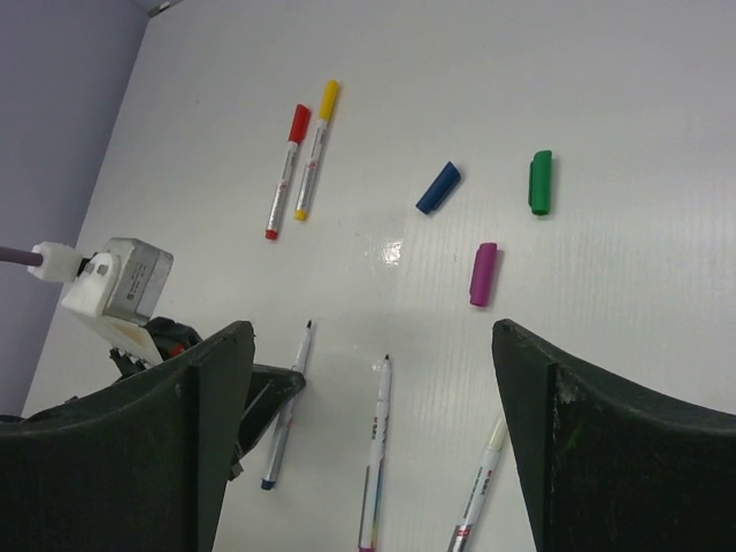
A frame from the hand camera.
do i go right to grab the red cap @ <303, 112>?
No
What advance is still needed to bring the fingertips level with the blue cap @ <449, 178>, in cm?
18 cm
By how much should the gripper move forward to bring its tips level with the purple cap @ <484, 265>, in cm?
11 cm
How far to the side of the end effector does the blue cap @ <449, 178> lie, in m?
Right by 0.06 m
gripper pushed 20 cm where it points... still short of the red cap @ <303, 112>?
Yes
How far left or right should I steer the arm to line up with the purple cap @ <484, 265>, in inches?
Right by 3 in
